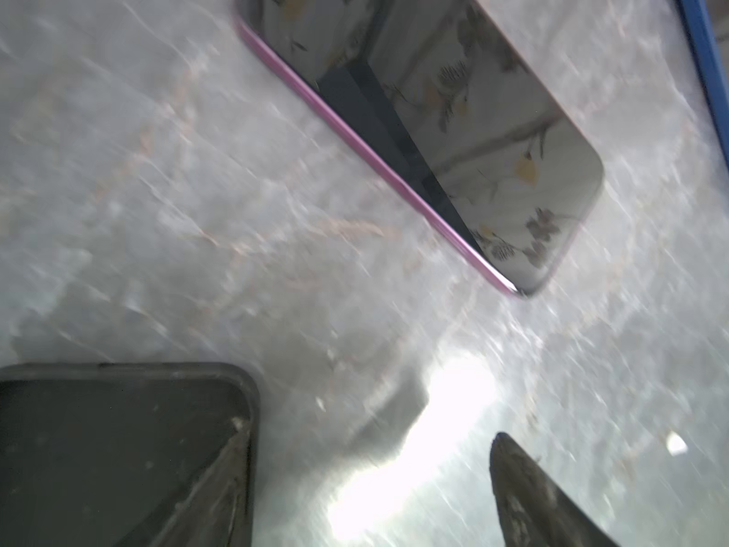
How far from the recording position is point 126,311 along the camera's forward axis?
93 millimetres

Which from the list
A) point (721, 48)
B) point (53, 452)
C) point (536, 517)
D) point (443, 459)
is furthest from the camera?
point (721, 48)

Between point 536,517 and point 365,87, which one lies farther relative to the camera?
point 365,87

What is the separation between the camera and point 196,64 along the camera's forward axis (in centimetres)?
9.8

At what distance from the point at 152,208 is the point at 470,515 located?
0.155m

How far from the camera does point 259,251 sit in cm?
10.2

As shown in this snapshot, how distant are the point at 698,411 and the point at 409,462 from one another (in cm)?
16.0

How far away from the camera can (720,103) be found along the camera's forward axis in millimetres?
154

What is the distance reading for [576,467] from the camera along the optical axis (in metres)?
0.135

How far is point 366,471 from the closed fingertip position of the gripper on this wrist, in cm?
2.3

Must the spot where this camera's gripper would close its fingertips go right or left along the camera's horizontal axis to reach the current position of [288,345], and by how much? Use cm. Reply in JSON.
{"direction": "left", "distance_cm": 2.6}

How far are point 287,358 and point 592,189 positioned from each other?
0.141 meters

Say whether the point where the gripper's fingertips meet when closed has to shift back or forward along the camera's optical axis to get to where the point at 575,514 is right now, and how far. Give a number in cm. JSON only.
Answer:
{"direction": "back", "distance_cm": 3.3}

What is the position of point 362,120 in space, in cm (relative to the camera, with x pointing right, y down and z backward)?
(-0.1, -4.9, -10.4)

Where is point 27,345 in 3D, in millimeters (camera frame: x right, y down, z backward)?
(-94, 19, -87)

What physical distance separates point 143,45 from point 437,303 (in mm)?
126

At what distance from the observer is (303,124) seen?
0.107 meters

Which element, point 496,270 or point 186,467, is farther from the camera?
point 496,270

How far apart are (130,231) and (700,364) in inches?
10.23

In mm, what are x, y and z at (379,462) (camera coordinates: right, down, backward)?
(6, 65, -112)

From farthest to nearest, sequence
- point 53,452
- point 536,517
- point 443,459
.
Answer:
point 443,459 → point 53,452 → point 536,517

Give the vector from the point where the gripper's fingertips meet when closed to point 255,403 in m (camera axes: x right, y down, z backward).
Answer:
(-0.036, -0.010, -0.007)

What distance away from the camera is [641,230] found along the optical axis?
0.146 m

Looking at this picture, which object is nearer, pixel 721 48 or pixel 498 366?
pixel 498 366

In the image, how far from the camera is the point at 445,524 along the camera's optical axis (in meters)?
0.119

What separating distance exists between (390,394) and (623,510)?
0.428ft

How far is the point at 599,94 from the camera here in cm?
14.0
